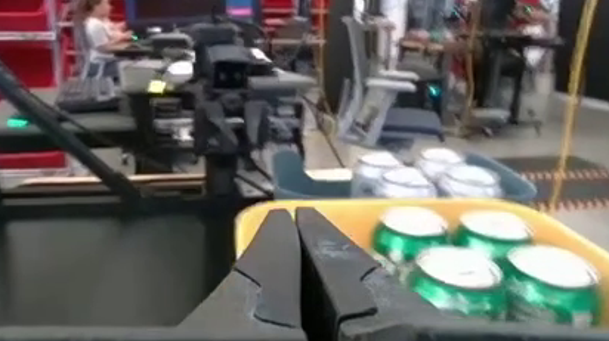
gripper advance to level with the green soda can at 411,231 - 9.4 in
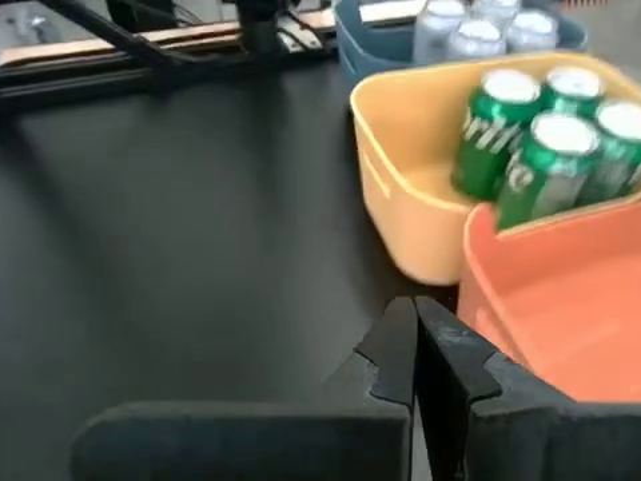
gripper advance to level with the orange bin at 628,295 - 9.9 in
